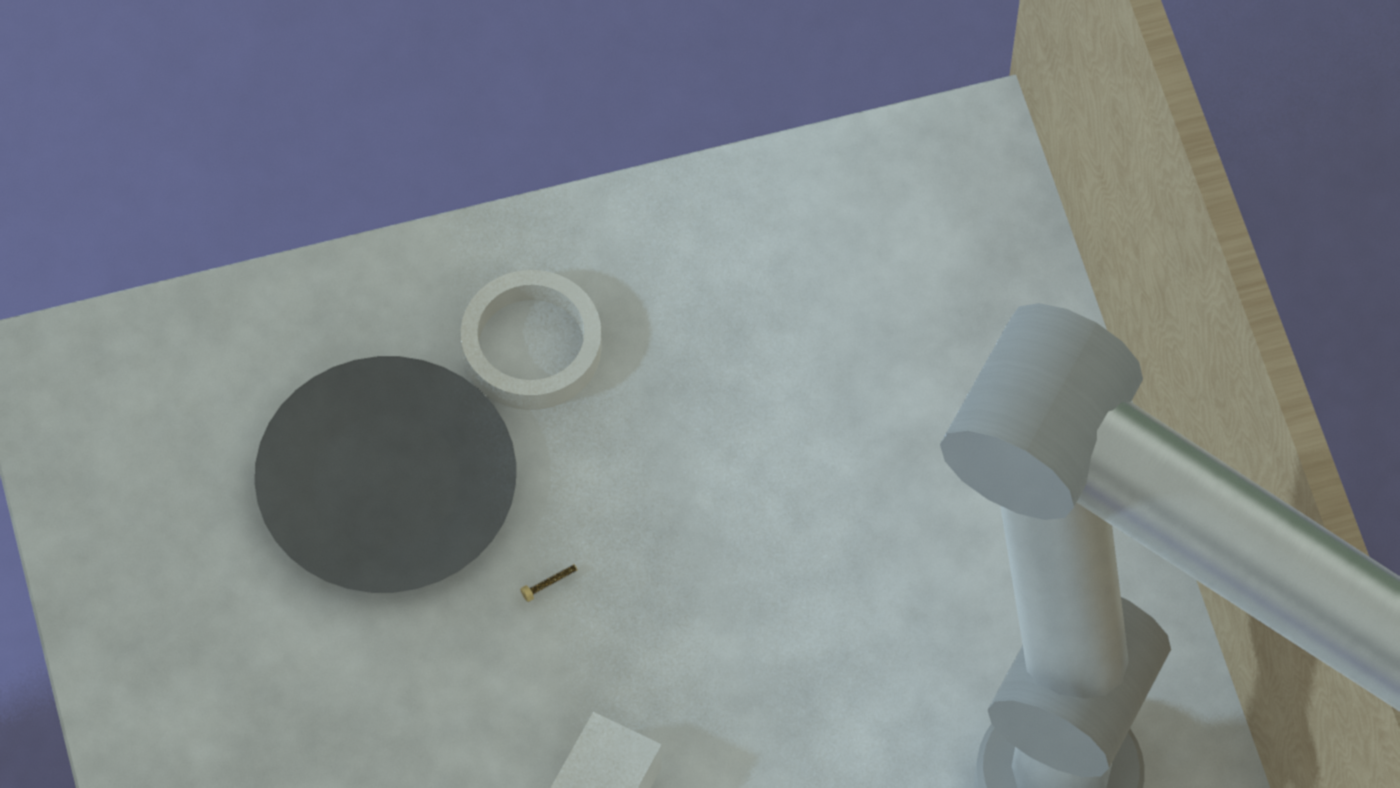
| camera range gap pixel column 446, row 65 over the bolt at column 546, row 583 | 1.2 meters |
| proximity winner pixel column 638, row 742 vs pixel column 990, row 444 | pixel column 990, row 444 |
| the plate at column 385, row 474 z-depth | 3.4 meters |
